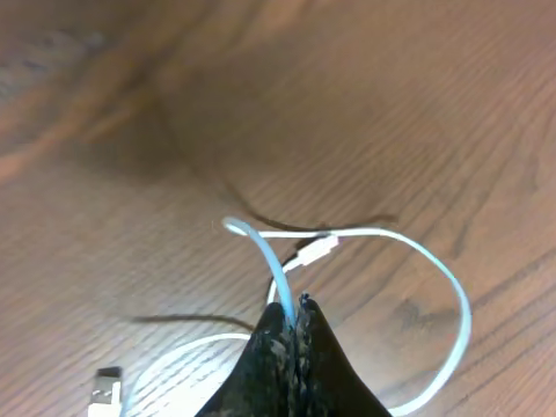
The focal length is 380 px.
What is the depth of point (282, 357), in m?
0.069
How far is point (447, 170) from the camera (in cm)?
24.0
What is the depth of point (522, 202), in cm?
25.4
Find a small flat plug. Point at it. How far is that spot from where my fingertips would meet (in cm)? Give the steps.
Where the fingertips would meet: at (283, 344), depth ≈ 9.5 cm
Small flat plug: at (103, 388), depth ≈ 19.3 cm
Forward = object depth − fingertip depth = 19.3 − 9.5 = 9.8 cm
Right of the fingertips ≈ -9.3 cm
Down from the fingertips ≈ 6.0 cm
Straight-line distance = √(forward² + right² + down²) = √(9.8² + (-9.3)² + 6.0²) = 14.8 cm
